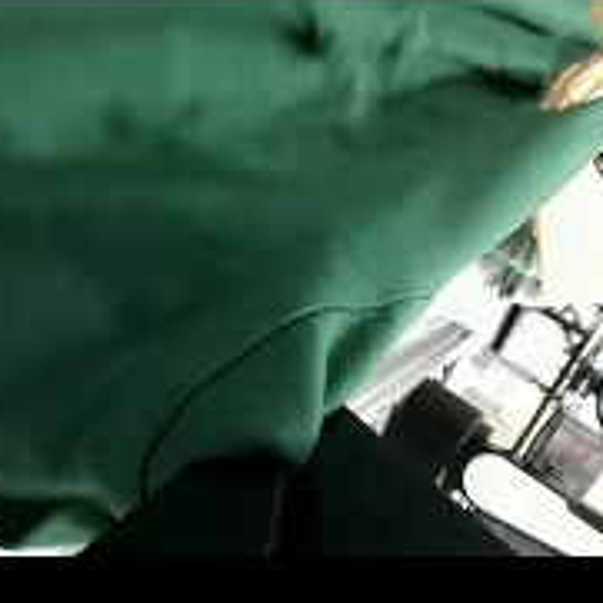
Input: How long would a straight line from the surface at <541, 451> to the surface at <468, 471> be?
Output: The surface at <541, 451> and the surface at <468, 471> are 206 cm apart.
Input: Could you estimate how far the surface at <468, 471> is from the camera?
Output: In this image, the depth of the surface at <468, 471> is roughly 76 cm.
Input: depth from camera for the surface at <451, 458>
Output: The surface at <451, 458> is at a depth of 77 cm.
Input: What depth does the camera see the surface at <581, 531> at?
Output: The estimated depth of the surface at <581, 531> from the camera is 71 cm.
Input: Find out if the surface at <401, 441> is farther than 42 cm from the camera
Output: Yes
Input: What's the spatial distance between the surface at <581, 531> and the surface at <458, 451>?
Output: The 3D distance between the surface at <581, 531> and the surface at <458, 451> comes to 13 cm.
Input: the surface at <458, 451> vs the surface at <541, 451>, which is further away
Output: Of the surface at <458, 451> and the surface at <541, 451>, the more distant from the viewpoint is the surface at <541, 451>.
